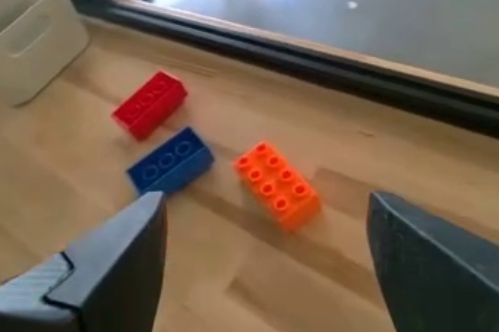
Query: To drag a selection box from the center of the red block at (x=154, y=101) to the center of the blue block at (x=177, y=163) in top-origin pixel coordinates, would the y displacement be negative or positive?
Result: positive
Query: If someone viewed this photo upside down, would the red block at (x=154, y=101) look lower than the orange block at (x=281, y=189) to them?
Result: yes
Query: If a tool sweeps the blue block at (x=177, y=163) rightward in the camera image, does the blue block at (x=177, y=163) get closer to the orange block at (x=281, y=189)?
Result: yes
